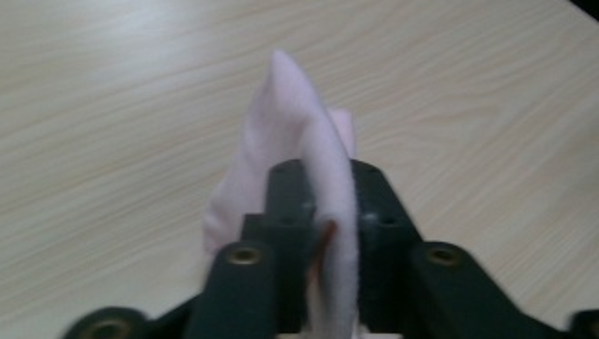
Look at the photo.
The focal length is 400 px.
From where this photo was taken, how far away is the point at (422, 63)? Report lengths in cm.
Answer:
approx. 31.6 cm
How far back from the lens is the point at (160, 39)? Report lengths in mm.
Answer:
approx. 275 mm
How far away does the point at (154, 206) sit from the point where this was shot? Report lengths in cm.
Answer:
approx. 21.2 cm
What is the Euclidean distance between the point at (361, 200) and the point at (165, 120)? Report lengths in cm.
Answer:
approx. 18.7 cm
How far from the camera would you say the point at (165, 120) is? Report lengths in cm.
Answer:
approx. 24.2 cm
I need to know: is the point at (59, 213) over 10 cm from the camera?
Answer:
yes
